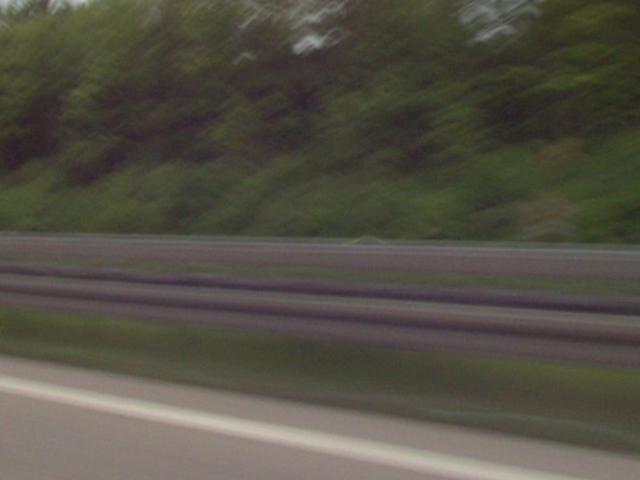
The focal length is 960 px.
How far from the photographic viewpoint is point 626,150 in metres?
35.0

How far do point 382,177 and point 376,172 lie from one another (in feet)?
1.90

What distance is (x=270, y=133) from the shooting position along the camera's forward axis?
4822cm

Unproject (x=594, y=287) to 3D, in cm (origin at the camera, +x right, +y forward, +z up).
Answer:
(258, 960, -43)

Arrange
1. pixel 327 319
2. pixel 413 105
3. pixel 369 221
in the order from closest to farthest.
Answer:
pixel 327 319 → pixel 369 221 → pixel 413 105

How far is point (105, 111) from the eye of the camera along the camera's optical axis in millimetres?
52797

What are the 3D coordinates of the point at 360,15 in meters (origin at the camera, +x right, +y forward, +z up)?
(1.93, 47.29, 10.67)

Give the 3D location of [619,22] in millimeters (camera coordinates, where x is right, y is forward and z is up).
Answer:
(11912, 40172, 8544)

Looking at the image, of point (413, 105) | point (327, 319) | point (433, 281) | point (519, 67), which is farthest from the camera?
point (519, 67)

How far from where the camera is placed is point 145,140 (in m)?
53.4

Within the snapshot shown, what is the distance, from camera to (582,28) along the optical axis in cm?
3661

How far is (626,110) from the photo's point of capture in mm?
42465

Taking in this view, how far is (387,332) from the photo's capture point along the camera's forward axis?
7362 millimetres

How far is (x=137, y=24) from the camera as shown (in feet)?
168

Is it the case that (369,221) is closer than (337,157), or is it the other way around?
(369,221)

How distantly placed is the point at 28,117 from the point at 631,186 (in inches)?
1429

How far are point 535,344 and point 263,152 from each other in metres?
41.5

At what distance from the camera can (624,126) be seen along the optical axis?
42.1 m

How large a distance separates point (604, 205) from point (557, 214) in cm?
226

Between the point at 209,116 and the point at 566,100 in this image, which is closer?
the point at 566,100

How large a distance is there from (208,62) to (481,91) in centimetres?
1491

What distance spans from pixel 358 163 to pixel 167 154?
507 inches

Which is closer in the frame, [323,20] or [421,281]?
[421,281]
